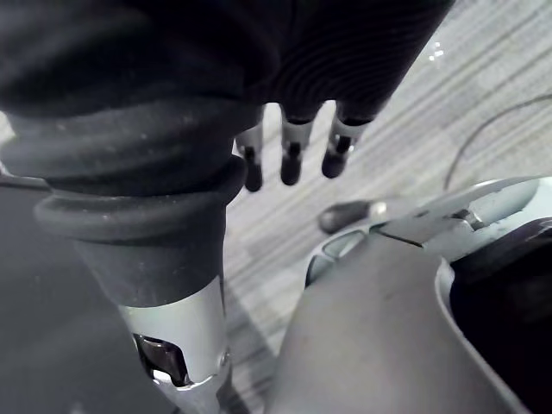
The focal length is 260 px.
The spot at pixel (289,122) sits 140 mm from the camera.
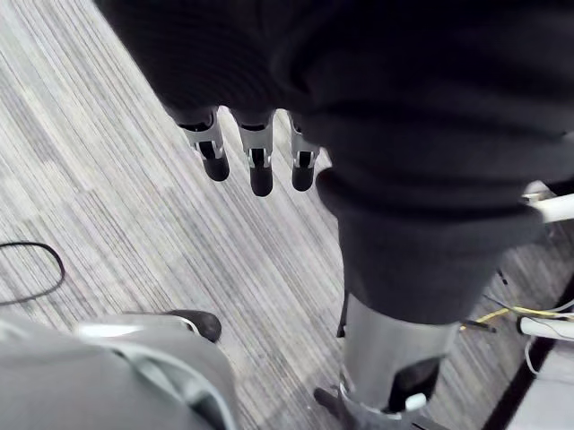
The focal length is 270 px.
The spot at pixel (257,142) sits 148 mm from the camera.
